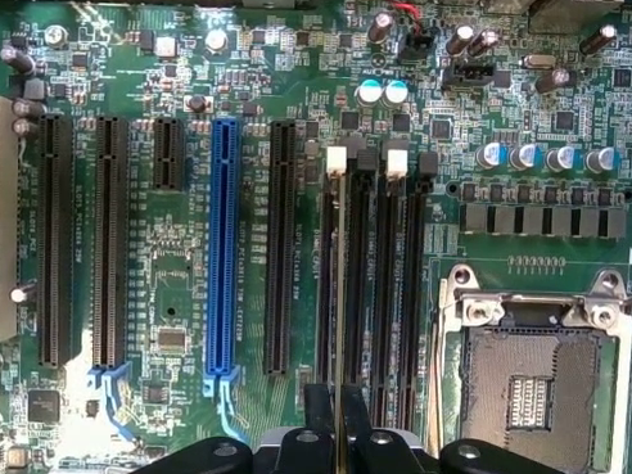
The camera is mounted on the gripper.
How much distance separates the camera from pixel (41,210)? 17.4cm.
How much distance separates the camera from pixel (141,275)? 18.5cm.
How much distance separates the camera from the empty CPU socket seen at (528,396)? 19.1cm.
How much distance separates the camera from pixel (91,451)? 18.5cm.
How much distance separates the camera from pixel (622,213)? 18.5cm.
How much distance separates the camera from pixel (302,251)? 18.7cm.
